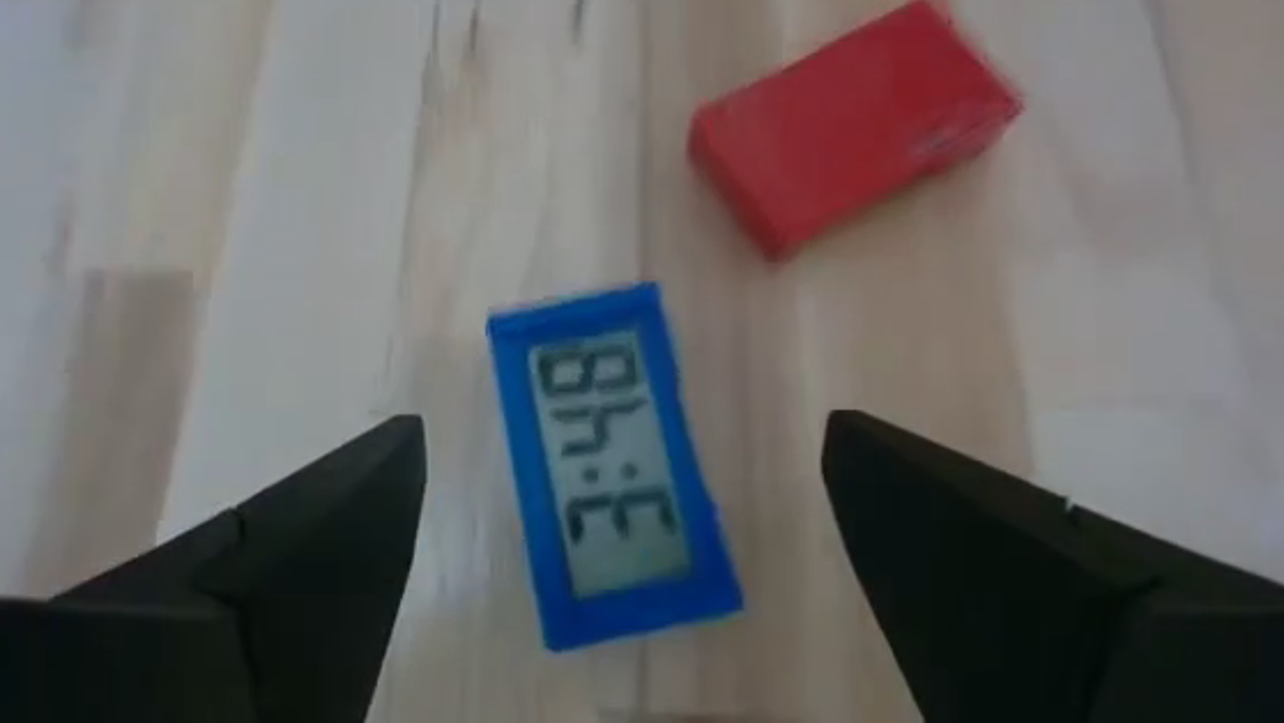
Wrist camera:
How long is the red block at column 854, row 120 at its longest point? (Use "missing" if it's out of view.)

About 0.064 metres

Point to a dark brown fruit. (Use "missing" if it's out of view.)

missing

